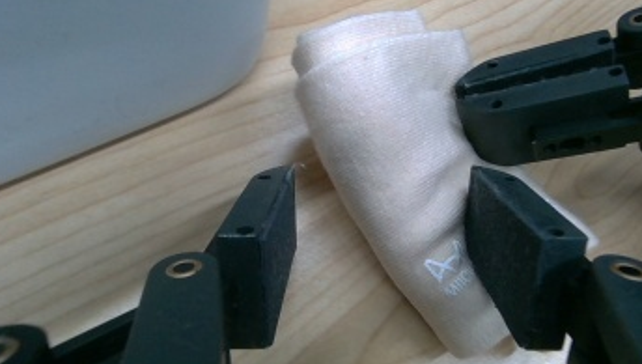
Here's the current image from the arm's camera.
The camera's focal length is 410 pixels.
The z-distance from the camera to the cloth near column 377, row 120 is 0.098 m.
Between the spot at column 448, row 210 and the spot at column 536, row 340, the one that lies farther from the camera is the spot at column 448, row 210.
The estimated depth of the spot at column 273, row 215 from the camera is 0.079 m.
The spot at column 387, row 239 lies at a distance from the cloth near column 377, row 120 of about 0.030 m.
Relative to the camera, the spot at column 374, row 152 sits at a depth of 0.098 m.
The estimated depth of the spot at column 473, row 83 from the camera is 0.108 m.
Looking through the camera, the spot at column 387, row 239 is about 0.100 m away.
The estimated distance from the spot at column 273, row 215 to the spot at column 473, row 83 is 0.068 m.
